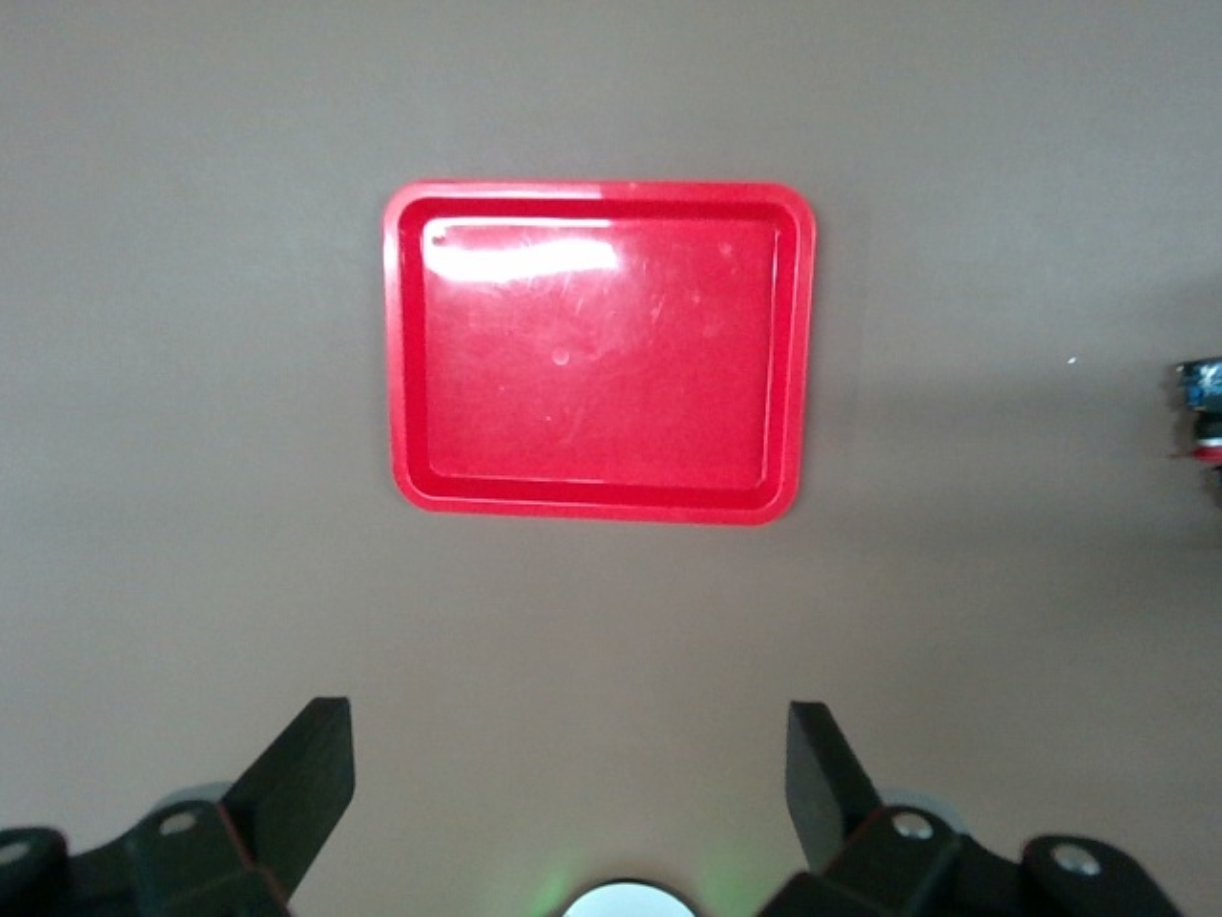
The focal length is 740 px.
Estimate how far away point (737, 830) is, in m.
0.693
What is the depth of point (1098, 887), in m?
0.091
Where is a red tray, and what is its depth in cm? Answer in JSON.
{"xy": [596, 342], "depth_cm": 60.7}
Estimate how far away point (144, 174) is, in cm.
60.5
